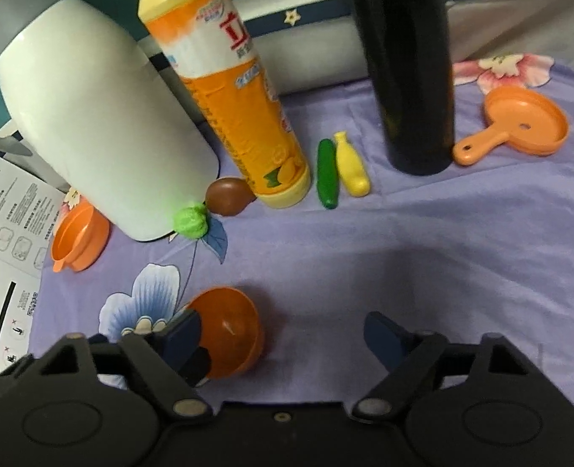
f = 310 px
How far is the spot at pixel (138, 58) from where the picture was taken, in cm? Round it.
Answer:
around 22 cm
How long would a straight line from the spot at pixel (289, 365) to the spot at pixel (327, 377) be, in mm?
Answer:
around 29 mm
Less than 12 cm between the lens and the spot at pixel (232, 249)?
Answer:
nope
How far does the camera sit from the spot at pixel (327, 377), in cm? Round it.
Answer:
around 19 cm
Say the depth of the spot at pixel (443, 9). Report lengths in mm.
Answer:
around 143 mm
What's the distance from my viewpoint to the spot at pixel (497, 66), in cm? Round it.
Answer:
around 26 cm
